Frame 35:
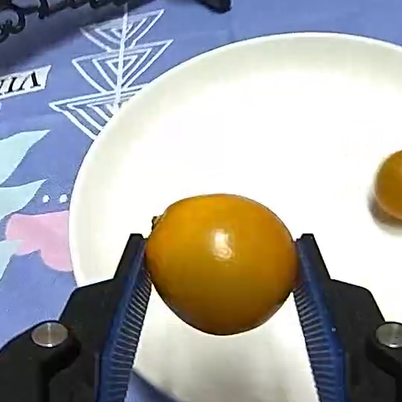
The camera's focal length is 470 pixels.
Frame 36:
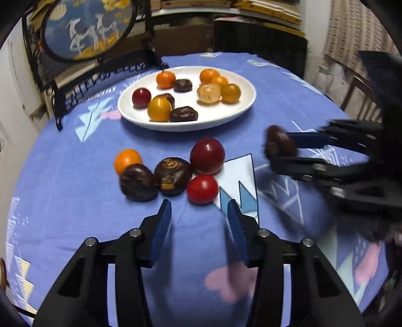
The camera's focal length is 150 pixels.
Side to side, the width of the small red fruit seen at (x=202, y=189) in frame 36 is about 3 centimetres.
